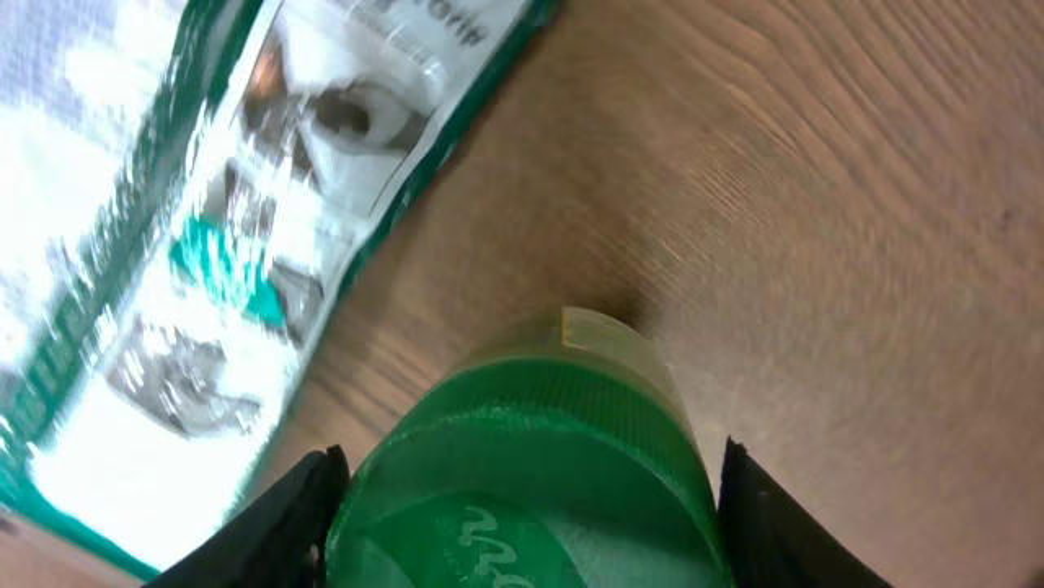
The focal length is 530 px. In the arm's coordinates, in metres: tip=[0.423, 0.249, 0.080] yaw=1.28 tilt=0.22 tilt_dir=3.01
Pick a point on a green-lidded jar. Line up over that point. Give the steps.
Green-lidded jar: pixel (530, 487)
Going straight down, the gripper lands at: (516, 486)
Error right in the image ≈ 0.003 m
Error up in the image ≈ 0.008 m
Image right, in the arm's axes = (cos(yaw), sin(yaw)) = (cos(1.28), sin(1.28)) = (0.287, 0.958)
Image up, in the arm's axes = (-sin(yaw), cos(yaw)) = (-0.958, 0.287)
Move = error right · image right + error up · image up = 0.003 · (0.287, 0.958) + 0.008 · (-0.958, 0.287) = (-0.007, 0.005) m
Goal = tip + move = (0.423, 0.249) + (-0.007, 0.005) = (0.416, 0.254) m
Distance to move = √((-0.007)² + 0.005²) = 0.009 m
Lined up to begin with (within 0.02 m)? 0.009 < 0.02, so yes
